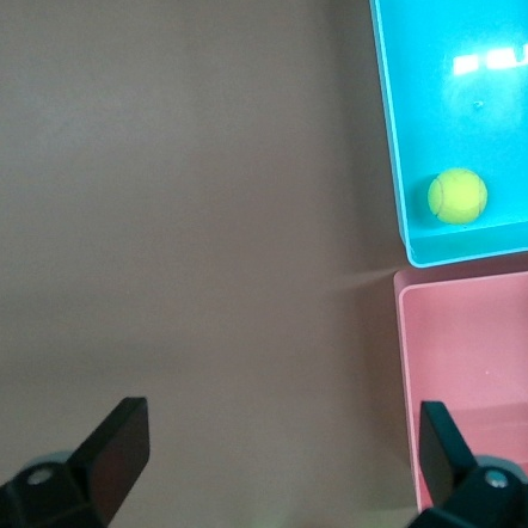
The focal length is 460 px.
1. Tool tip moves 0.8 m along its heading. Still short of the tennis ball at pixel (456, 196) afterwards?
No.
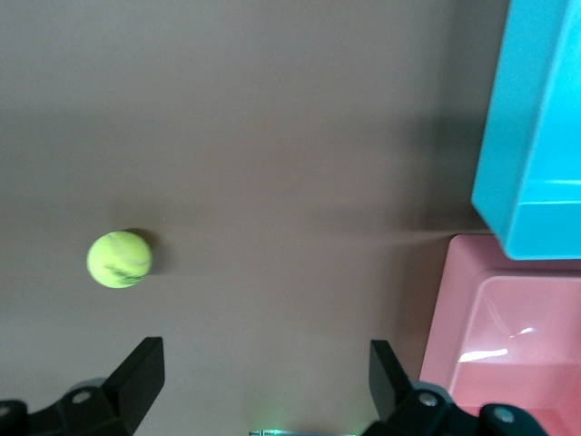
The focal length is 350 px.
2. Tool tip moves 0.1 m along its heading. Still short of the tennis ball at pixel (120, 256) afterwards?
Yes.
